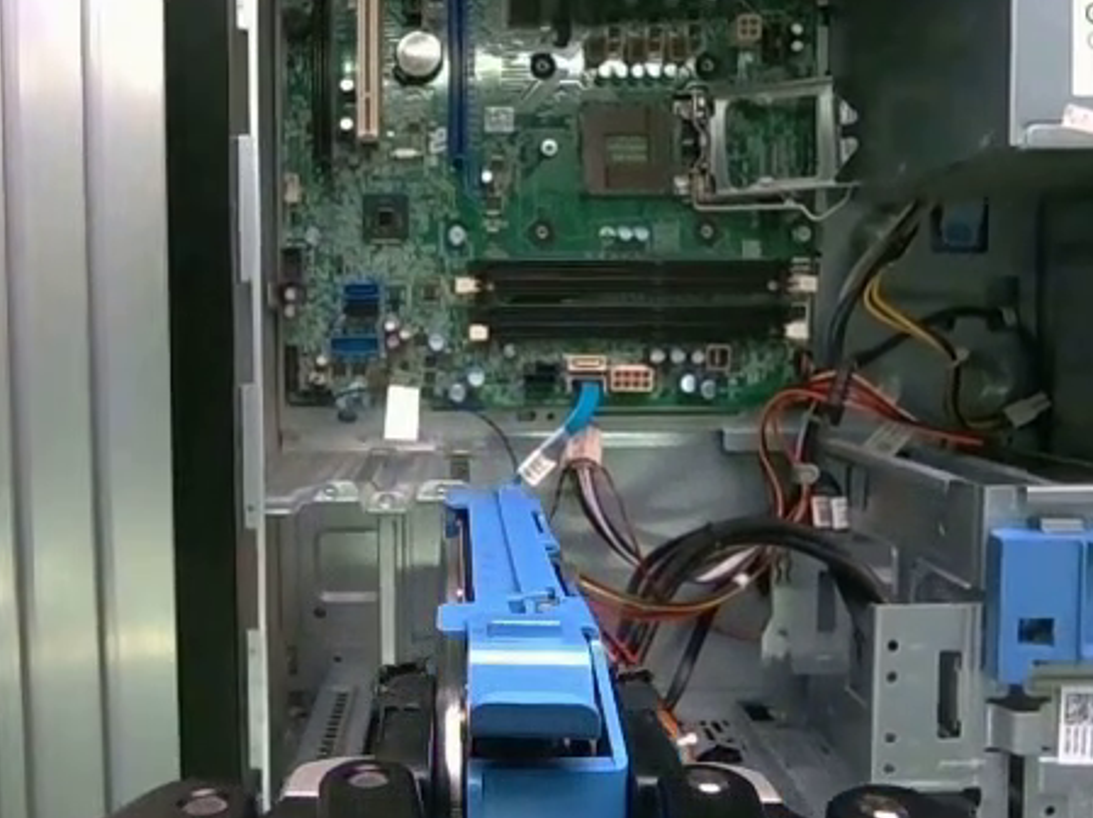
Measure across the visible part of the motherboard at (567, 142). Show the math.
Actual span ≈ 24.6 cm
Edges: (281, 142), (838, 142)
Span in the image = 838 − 281 = 557 px
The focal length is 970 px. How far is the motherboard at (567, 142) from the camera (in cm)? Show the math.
Distance = focal length × actual span / span in the image = 970 × 24.6 / 557 = 42.8 cm
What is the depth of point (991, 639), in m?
0.294
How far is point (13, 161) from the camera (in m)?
0.461
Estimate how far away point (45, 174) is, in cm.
46.1
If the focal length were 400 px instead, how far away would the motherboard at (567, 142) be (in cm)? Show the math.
Distance = focal length × actual span / span in the image = 400 × 24.6 / 557 = 17.7 cm
